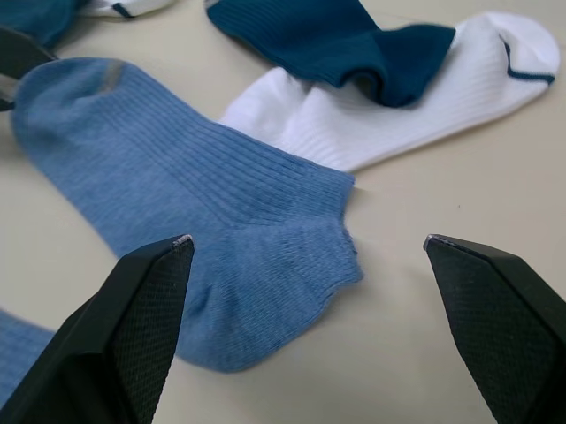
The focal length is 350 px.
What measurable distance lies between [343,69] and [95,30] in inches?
8.13

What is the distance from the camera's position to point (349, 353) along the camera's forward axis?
0.386 feet

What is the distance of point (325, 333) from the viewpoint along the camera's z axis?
0.402 ft

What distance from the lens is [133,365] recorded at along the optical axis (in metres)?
0.062

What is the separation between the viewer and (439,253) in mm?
96

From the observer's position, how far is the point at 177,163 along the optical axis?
17.0cm

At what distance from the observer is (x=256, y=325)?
125 mm

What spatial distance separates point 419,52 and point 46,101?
214mm

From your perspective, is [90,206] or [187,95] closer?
[90,206]

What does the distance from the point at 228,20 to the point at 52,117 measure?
0.127 metres

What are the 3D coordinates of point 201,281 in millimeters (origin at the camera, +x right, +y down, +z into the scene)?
(-32, 28, 135)

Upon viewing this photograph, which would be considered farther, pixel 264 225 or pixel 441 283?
pixel 264 225

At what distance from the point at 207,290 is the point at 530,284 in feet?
0.339

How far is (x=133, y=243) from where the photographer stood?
14.9 cm

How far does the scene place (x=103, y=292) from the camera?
0.213 ft

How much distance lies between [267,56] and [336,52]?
47mm

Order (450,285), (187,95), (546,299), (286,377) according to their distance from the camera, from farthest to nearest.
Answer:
1. (187,95)
2. (286,377)
3. (450,285)
4. (546,299)

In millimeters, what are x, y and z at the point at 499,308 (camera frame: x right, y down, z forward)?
(44, 20, 69)

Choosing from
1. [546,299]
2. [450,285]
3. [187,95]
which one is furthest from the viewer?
[187,95]

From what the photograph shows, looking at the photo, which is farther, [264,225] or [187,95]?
[187,95]

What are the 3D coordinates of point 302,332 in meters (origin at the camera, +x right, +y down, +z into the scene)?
(0.007, 0.044, 0.123)

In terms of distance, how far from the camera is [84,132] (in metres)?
0.190

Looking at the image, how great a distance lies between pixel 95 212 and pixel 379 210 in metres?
0.131
